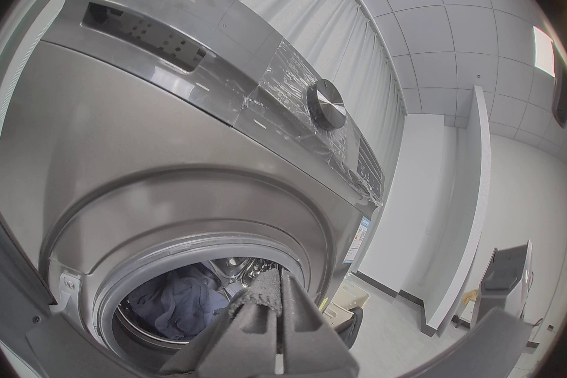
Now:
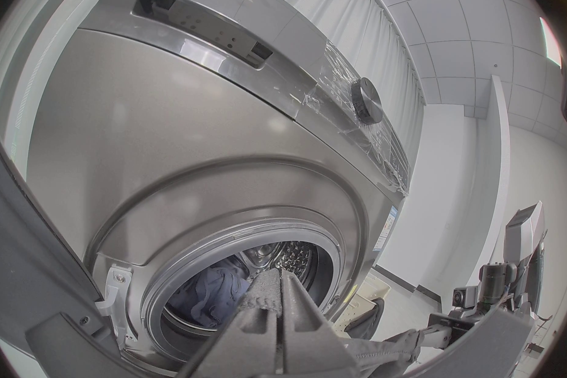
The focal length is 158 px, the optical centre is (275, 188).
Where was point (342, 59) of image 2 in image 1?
[301, 60]
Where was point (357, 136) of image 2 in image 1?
[313, 143]
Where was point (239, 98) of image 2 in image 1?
[168, 104]
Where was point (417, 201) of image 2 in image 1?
[396, 208]
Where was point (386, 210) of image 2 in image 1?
[355, 221]
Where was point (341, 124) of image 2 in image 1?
[293, 130]
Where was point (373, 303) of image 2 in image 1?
[351, 313]
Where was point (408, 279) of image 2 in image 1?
[389, 284]
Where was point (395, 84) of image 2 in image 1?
[376, 94]
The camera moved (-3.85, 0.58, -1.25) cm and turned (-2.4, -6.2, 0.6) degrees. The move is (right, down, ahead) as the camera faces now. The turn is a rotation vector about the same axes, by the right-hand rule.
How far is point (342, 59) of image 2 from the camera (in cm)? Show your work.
Same point in image 1: (301, 60)
Lens distortion: too large to triangulate
Depth ≈ 14.9 cm
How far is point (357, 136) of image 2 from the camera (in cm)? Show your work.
Same point in image 1: (313, 143)
Lens distortion: too large to triangulate
Depth ≈ 17.2 cm
